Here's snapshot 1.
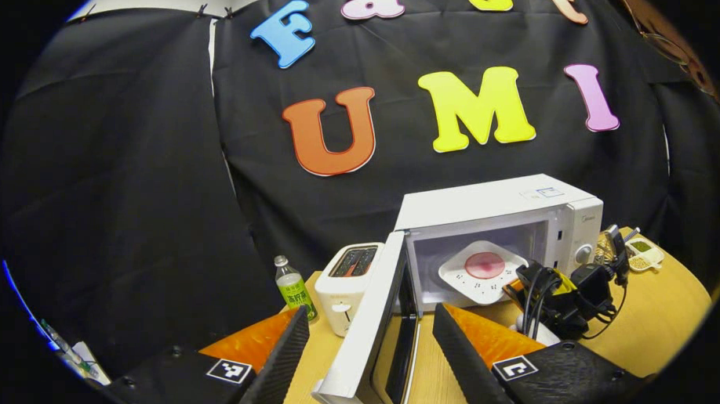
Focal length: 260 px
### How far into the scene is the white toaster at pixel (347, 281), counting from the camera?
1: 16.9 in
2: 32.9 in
1

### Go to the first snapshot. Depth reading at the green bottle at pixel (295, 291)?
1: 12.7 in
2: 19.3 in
2

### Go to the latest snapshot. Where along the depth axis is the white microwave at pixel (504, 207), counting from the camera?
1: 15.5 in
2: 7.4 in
1

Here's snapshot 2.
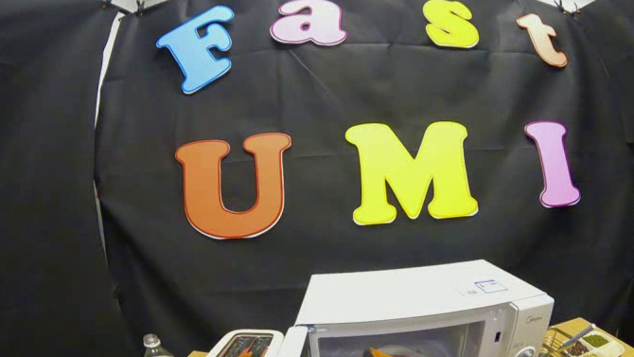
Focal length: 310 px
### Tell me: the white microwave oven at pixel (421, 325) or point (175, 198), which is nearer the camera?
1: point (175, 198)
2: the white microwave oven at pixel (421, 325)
2

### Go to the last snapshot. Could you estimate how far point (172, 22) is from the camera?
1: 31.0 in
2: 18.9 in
1

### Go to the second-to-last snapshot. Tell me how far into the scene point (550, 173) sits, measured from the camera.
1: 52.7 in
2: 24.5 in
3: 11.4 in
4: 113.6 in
2

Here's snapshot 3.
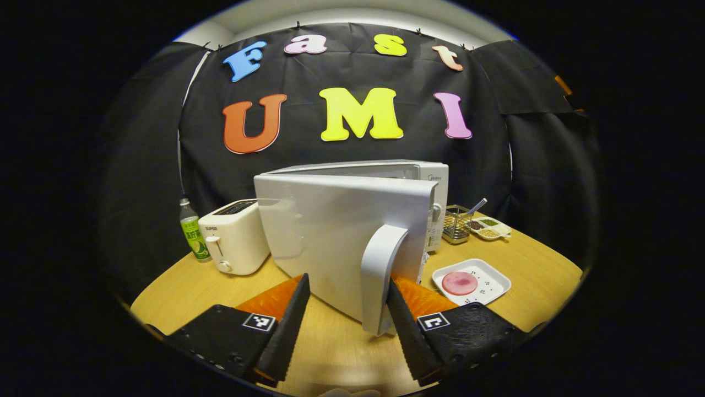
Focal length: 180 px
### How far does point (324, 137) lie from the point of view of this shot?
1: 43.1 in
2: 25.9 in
2

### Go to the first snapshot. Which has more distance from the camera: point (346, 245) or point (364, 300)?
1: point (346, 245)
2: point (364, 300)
1

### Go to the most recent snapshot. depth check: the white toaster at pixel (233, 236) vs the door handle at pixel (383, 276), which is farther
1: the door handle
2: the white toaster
2

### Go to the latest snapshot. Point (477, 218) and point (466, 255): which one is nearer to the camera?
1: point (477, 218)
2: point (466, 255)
2

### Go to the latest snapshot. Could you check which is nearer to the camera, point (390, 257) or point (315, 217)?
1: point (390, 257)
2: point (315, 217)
1

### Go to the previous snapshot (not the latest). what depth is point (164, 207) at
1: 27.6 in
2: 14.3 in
1

